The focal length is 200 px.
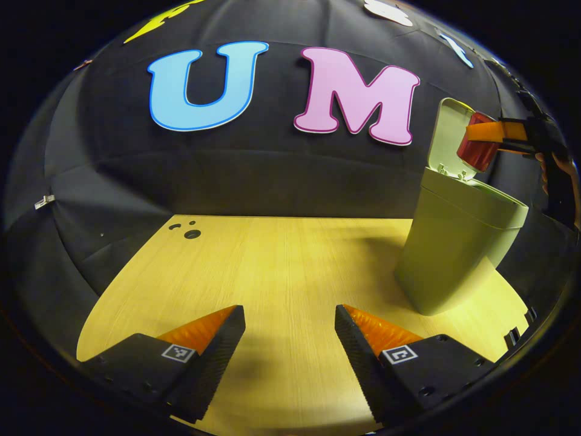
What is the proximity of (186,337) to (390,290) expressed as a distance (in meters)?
0.42

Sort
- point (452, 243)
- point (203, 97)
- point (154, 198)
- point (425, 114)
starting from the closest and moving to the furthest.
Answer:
point (452, 243)
point (203, 97)
point (425, 114)
point (154, 198)

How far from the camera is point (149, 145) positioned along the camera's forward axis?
0.41m

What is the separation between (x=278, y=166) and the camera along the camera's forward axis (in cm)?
52.4

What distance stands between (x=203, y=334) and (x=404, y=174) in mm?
662

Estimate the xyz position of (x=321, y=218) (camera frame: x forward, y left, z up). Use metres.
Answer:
(0.677, -0.110, -0.003)

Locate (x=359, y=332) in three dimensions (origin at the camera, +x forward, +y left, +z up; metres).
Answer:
(0.101, -0.046, -0.085)

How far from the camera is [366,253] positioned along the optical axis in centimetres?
49.9

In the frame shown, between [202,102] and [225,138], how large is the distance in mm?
136

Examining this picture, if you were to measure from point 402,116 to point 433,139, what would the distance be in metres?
0.23

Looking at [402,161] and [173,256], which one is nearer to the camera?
[173,256]

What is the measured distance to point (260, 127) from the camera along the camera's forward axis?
17.55 inches

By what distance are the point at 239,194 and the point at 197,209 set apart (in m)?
0.17

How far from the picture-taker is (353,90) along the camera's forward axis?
0.39m

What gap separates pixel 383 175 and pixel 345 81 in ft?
1.13

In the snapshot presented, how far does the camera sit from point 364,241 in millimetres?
554

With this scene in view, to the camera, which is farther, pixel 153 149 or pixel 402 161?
pixel 402 161

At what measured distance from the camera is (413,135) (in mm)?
456

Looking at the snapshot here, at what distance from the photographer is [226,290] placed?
14.01 inches

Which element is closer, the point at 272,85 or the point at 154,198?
the point at 272,85

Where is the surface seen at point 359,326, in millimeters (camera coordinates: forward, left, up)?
(109, -48, -85)

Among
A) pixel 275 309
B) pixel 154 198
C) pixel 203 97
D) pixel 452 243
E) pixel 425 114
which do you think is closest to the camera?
pixel 452 243

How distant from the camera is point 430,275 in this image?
28.5 centimetres
